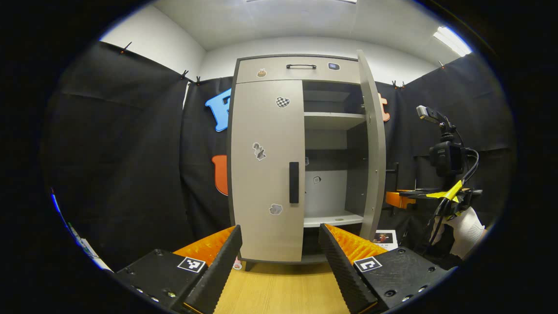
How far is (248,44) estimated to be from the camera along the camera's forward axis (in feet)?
4.786

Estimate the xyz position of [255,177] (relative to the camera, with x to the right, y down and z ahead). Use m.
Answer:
(-0.077, 0.075, 0.496)

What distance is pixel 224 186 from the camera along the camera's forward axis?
933mm

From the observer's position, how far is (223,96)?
3.119 ft

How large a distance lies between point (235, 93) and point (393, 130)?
1.126 metres

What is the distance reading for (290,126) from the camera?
1.620ft

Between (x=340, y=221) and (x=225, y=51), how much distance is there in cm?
224.2

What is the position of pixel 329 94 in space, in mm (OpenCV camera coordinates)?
(224, -318, 616)

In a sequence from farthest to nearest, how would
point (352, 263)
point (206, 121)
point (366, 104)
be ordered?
point (206, 121), point (366, 104), point (352, 263)

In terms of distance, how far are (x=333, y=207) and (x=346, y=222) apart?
25.4cm

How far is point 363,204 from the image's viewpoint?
1.694 ft

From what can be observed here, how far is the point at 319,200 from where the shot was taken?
0.763 m

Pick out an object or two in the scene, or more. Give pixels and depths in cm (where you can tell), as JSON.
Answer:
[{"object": "light wood-grain table", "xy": [276, 294]}, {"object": "shoe cabinet", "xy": [261, 167], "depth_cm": 49.5}]

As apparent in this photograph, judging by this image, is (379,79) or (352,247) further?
(379,79)

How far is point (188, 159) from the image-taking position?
935mm

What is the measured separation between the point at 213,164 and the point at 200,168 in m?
0.099

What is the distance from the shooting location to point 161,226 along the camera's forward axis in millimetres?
646

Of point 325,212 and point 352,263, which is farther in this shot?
point 325,212
